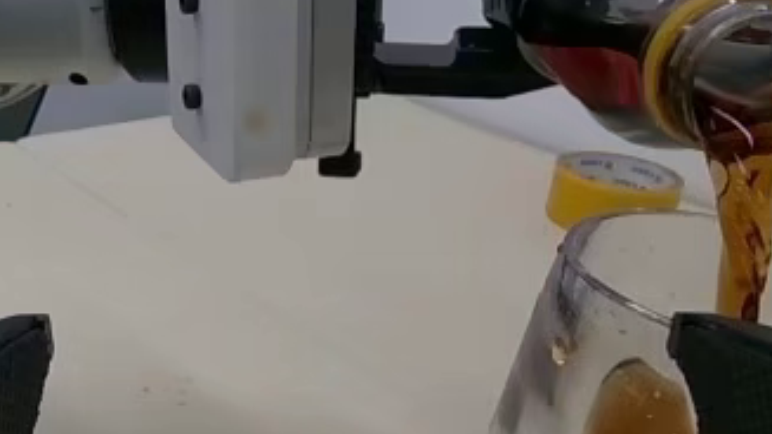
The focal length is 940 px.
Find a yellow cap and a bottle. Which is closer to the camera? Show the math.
Yellow cap: at (591, 182), depth: about 59.5 cm
Bottle: at (664, 12), depth: about 17.0 cm
Compare the depths: 17.0 < 59.5
Closer to the camera: bottle
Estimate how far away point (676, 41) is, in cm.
16.7
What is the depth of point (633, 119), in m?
0.185
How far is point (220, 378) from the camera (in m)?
0.414
